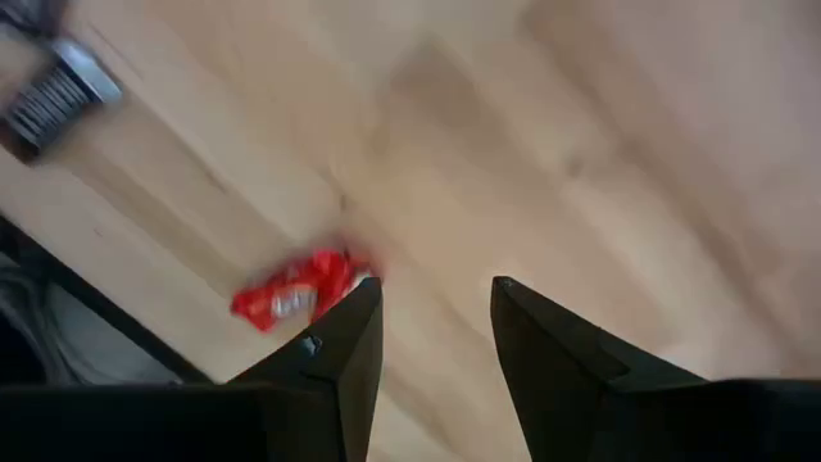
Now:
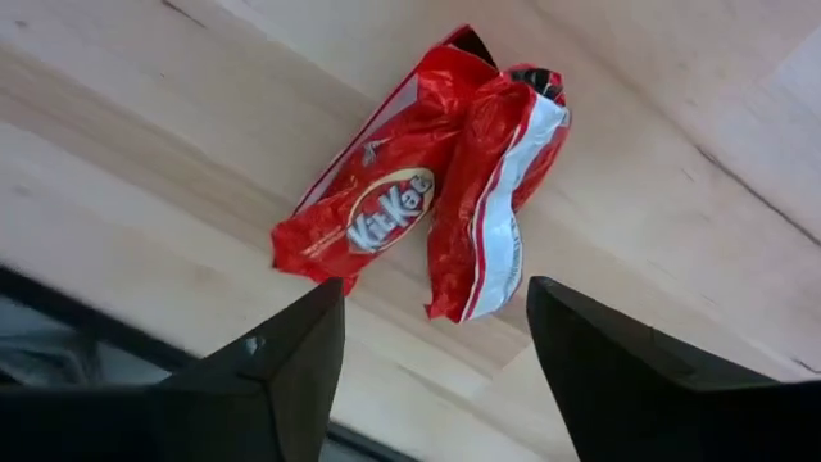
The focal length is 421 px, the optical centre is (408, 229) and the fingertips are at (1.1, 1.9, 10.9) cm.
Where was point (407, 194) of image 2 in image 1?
[303, 295]
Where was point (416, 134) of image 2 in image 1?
[311, 274]
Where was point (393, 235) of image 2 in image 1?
[293, 311]
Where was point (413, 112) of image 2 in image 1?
[312, 264]
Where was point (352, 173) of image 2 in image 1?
[280, 278]
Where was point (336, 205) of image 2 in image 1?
[269, 290]
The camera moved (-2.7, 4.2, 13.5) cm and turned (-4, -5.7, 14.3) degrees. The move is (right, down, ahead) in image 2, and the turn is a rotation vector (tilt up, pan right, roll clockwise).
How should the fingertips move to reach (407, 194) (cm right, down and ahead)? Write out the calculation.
In image 1: (303, 295)
Lens distortion: small
Corrected for the turn = (303, 295) rotated by (4, 5.7, -14.3) degrees = (362, 283)
Disparity in y = 283 - 194 = 89 px
Pixels from centre = 283 - 229 = 54 px
Depth = (focal length · move down - pixels from centre · move ahead) / disparity = (421 · 4.2 - 54 · 13.5) / 89 = (1768.2 - 729) / 89 = 1039.2 / 89 = 11.7 cm
Right of the camera = (x - centre x) · depth / focal length = (407 - 408) · 11.7 / 421 = 0.0 cm
Down from the camera = (y - centre y) · depth / focal length = (194 - 229) · 11.7 / 421 = -1.0 cm
From the fingertips = (right, down, depth) - fingertips = (0.0, -1.0, 11.7) - (1.1, 1.9, 10.9) = (-1.1, -2.9, 0.8) cm
Between the fingers? no
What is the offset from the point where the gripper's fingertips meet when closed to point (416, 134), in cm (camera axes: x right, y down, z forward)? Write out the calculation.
In image 1: (311, 274)
Lens distortion: small
Corrected for the turn = (311, 274) rotated by (4, 5.7, -14.3) degrees = (364, 261)
Disparity in y = 261 - 134 = 127 px
Pixels from centre = 261 - 229 = 32 px
Depth = (focal length · move down - pixels from centre · move ahead) / disparity = (421 · 4.2 - 32 · 13.5) / 127 = (1768.2 - 432) / 127 = 1336.2 / 127 = 10.5 cm
Right of the camera = (x - centre x) · depth / focal length = (416 - 408) · 10.5 / 421 = 0.2 cm
Down from the camera = (y - centre y) · depth / focal length = (134 - 229) · 10.5 / 421 = -2.4 cm
From the fingertips = (right, down, depth) - fingertips = (0.2, -2.4, 10.5) - (1.1, 1.9, 10.9) = (-0.9, -4.3, -0.4) cm
Between the fingers? no
